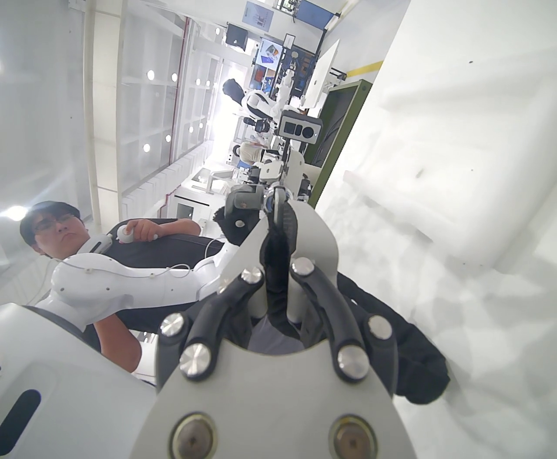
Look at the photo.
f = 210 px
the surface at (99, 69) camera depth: 4.00 m.
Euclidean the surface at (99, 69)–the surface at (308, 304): 6.26 m.
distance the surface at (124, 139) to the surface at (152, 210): 2.11 m.
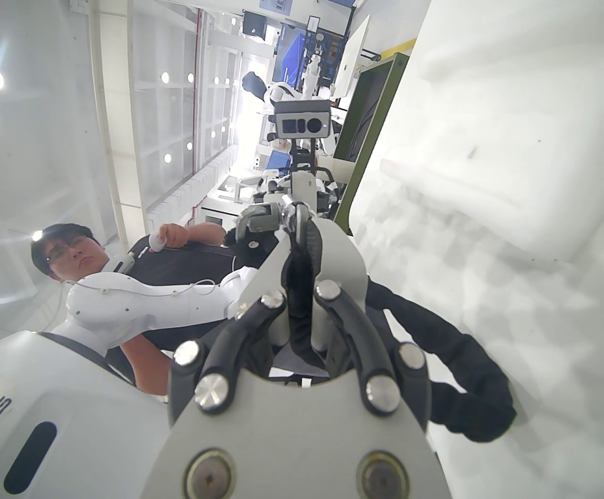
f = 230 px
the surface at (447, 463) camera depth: 0.19 m.
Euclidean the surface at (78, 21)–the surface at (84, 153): 2.30 m.
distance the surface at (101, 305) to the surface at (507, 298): 0.56 m.
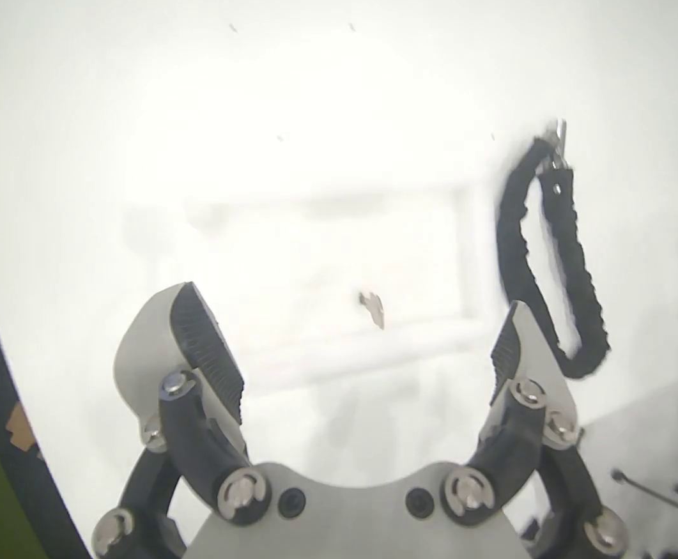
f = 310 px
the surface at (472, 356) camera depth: 0.31 m.
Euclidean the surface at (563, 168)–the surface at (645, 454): 1.99 m.
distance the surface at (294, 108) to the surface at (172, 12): 0.13 m.
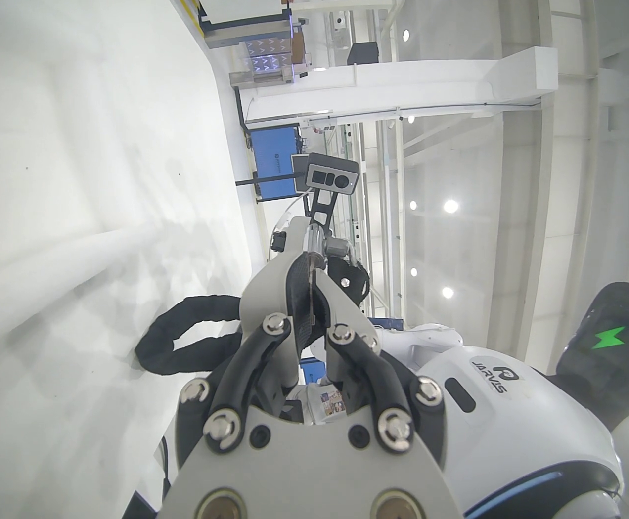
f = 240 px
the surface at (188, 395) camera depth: 0.07 m.
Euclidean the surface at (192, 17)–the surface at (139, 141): 3.77 m.
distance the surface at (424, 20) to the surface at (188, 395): 6.11 m.
